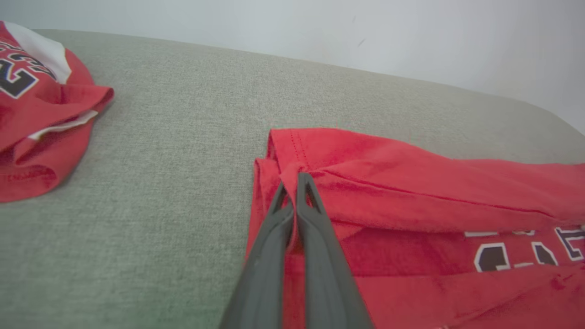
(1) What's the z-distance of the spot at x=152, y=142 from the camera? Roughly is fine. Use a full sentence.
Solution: The camera depth at the spot at x=152, y=142 is 0.15 metres.
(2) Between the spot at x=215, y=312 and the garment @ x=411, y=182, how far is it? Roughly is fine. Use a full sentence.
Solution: Between the garment @ x=411, y=182 and the spot at x=215, y=312, the distance is 0.13 metres.
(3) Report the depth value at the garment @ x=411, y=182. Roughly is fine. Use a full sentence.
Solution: The garment @ x=411, y=182 lies at roughly 0.14 metres from the camera.
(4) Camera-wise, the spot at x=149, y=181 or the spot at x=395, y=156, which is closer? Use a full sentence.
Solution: Of the spot at x=149, y=181 and the spot at x=395, y=156, the lower depth value goes to the spot at x=149, y=181.
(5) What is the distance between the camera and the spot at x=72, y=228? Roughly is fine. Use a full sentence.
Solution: Measured from the camera, the spot at x=72, y=228 is 0.10 metres away.
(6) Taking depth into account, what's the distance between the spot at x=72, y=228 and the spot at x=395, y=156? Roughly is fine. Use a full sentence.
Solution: The distance separating the spot at x=72, y=228 and the spot at x=395, y=156 is roughly 0.19 metres.
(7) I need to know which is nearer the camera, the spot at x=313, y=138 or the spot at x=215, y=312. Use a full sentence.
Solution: Of the spot at x=313, y=138 and the spot at x=215, y=312, the camera is closer to the spot at x=215, y=312.
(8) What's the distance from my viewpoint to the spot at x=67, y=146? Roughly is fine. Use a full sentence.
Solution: The camera's distance to the spot at x=67, y=146 comes out to 0.12 metres.
